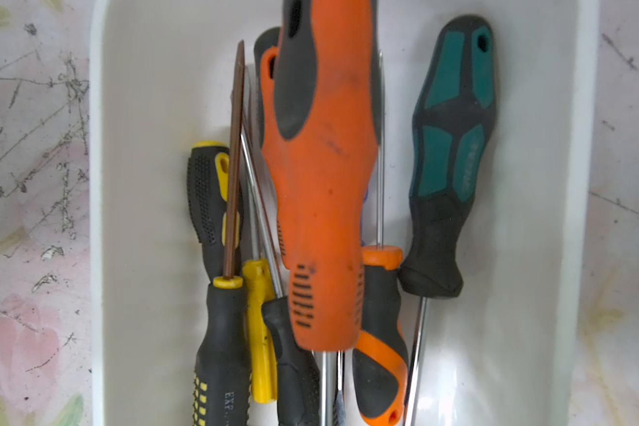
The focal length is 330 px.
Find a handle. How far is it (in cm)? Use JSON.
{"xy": [224, 369], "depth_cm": 15.3}
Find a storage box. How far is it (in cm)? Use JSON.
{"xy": [168, 26], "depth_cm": 14.1}
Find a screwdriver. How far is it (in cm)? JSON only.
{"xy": [454, 111], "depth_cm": 12.9}
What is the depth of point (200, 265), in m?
0.181
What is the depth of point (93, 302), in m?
0.126
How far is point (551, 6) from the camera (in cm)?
10.2
